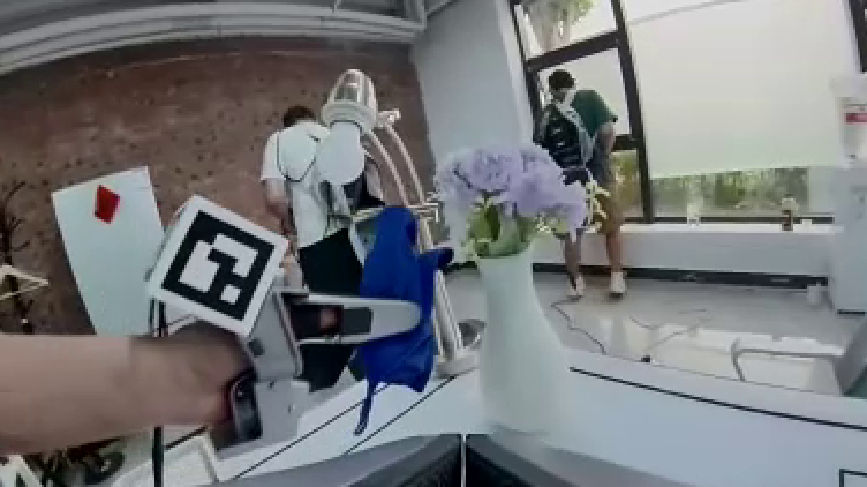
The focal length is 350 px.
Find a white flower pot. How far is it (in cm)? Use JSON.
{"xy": [524, 356], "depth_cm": 35.0}
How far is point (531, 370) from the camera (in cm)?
35.0
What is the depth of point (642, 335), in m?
1.915
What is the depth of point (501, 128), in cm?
298.6
